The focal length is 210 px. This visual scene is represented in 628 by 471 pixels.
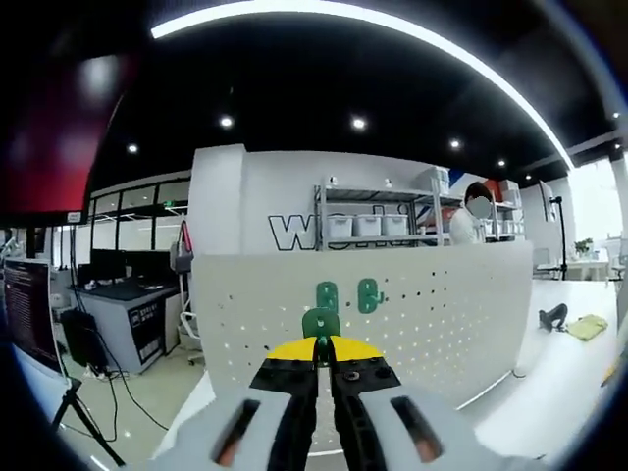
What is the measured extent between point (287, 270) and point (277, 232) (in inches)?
97.77

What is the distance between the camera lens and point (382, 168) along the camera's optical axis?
3.009 m

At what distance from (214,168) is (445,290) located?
276.0 cm

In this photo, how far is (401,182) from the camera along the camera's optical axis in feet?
9.971

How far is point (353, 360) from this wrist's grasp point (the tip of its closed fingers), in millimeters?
54

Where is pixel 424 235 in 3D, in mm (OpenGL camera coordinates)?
(1316, 48, -2367)

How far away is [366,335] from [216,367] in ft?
0.680

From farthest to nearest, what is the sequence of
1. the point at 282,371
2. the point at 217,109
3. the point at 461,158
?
the point at 461,158 → the point at 217,109 → the point at 282,371

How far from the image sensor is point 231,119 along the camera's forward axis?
193.3cm

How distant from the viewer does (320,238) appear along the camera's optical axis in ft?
8.645

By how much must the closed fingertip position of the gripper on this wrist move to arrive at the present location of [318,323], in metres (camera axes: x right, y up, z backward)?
(0.002, -0.002, 0.001)

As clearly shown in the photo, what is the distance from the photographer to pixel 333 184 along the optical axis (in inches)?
84.99

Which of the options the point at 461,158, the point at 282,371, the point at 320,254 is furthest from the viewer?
the point at 461,158

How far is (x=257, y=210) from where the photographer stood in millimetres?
2642

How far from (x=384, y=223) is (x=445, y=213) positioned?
150.1 cm

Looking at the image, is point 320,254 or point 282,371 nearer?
point 282,371

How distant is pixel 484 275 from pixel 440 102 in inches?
116.06

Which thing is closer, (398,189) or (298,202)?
(398,189)

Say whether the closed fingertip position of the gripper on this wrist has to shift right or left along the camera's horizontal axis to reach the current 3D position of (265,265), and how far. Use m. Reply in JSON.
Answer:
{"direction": "left", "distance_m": 0.060}

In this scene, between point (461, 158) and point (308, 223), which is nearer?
point (308, 223)

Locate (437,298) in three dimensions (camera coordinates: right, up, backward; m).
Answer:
(0.173, -0.087, -0.261)

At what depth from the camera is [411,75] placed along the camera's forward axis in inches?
65.60

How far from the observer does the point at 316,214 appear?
273.7cm

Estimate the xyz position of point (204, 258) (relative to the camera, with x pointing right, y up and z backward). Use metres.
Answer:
(-0.139, -0.023, -0.224)

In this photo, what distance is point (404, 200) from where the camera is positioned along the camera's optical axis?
2.834 meters

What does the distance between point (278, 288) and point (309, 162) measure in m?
2.843

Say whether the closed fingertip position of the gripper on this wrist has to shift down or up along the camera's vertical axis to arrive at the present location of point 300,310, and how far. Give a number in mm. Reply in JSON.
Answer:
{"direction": "down", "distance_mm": 33}
